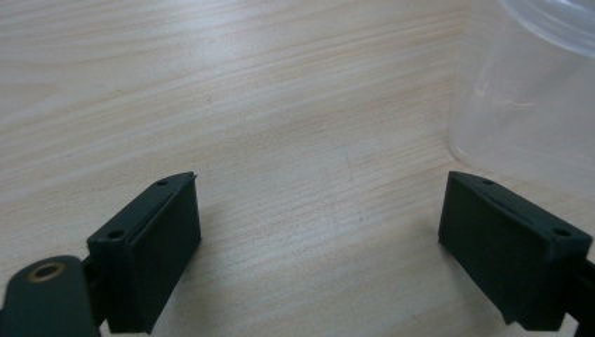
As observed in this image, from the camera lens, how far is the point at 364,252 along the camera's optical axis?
0.100 metres

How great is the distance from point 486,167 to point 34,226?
16.4 cm

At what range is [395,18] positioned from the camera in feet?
0.521

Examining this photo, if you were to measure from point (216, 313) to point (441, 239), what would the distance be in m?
0.076

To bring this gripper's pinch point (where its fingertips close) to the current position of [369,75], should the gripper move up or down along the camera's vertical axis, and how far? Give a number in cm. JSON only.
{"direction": "up", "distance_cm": 5.0}

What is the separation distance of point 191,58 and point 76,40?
0.060m

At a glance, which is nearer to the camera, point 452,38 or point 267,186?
point 267,186

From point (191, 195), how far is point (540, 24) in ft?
0.631

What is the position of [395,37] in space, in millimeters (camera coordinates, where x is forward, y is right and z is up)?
(151, 49, 66)

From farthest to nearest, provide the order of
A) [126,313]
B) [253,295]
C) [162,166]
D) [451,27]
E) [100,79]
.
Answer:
[451,27], [100,79], [162,166], [253,295], [126,313]

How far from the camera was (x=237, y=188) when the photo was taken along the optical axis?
11.1cm

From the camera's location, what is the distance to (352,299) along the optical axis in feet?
0.306

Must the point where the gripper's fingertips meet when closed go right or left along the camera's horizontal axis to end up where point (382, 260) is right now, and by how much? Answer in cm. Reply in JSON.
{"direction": "right", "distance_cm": 1.8}

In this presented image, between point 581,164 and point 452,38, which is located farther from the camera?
point 452,38

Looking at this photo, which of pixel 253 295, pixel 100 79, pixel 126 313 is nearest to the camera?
pixel 126 313

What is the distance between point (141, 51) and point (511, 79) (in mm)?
174

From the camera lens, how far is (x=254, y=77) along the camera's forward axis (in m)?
0.137

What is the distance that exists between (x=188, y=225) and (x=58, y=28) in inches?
5.64

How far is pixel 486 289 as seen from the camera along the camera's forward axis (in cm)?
7.5

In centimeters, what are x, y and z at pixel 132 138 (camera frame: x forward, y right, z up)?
(12.1, -6.6, 1.2)

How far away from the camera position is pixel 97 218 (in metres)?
0.105

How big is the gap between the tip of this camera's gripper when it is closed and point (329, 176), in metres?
0.005

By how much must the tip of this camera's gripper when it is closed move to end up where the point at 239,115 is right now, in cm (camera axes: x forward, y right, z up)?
(1.3, -3.4, 2.9)

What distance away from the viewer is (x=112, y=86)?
0.134m

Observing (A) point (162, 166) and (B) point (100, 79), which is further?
(B) point (100, 79)

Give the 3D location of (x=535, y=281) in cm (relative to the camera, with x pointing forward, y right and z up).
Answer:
(6.2, 4.9, -2.3)

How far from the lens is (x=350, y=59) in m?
0.143
